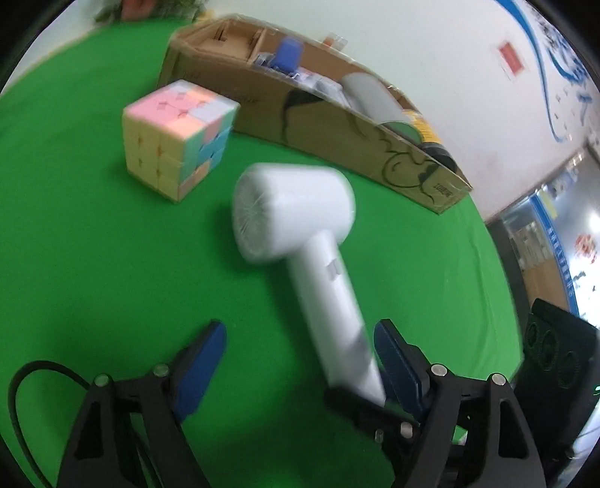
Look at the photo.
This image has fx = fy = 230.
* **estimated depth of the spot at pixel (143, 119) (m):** 0.09
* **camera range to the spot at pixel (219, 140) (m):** 0.14
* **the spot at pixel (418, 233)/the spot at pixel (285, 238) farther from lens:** spot at pixel (418, 233)
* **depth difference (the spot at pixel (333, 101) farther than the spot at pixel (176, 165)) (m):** 0.05
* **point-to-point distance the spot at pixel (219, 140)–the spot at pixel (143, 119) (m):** 0.06
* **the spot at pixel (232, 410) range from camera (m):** 0.10
